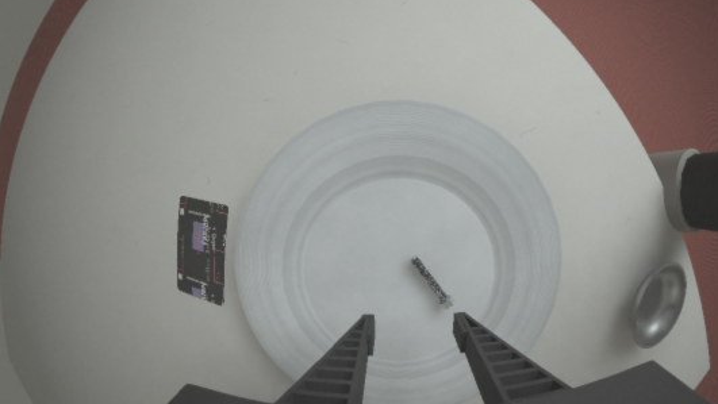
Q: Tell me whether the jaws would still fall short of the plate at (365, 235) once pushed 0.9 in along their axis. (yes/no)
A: Yes.
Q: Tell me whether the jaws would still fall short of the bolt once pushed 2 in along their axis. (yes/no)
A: No.
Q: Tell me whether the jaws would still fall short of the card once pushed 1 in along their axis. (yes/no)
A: Yes.
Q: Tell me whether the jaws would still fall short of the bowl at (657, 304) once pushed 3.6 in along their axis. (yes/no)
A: No.
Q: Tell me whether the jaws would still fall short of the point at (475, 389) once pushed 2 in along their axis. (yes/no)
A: No.
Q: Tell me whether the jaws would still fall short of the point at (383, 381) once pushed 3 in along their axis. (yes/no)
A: No.
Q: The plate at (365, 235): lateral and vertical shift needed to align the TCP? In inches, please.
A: The move is 1.2 in to the left and 1.6 in up.
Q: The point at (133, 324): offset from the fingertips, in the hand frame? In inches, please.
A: Approximately 11.8 in to the left, 2.6 in down and 1.9 in forward.
